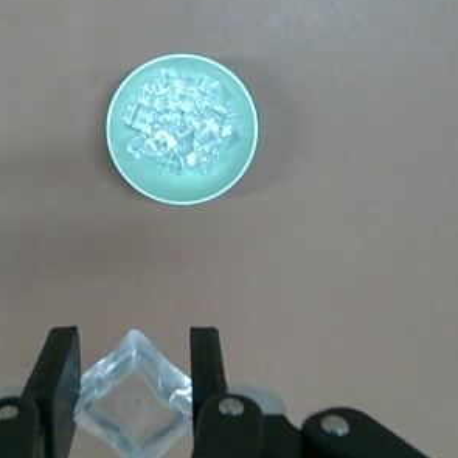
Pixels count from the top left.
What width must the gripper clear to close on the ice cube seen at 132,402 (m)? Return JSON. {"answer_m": 0.034}
